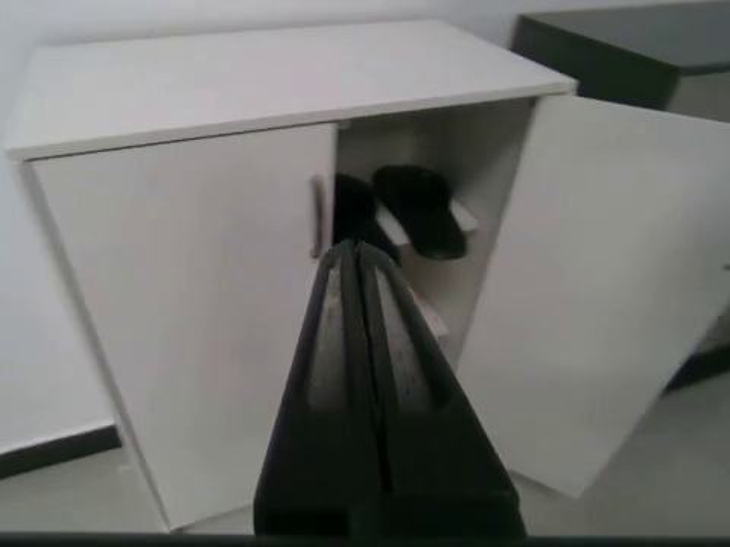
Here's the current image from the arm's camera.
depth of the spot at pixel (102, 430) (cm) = 93
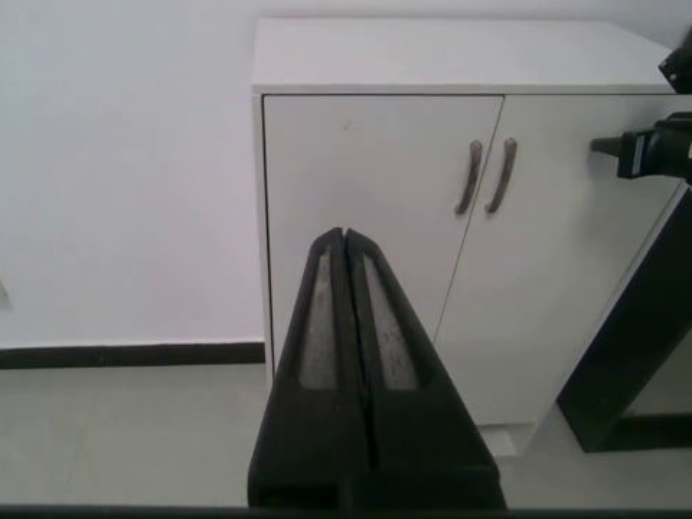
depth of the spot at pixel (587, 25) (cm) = 73
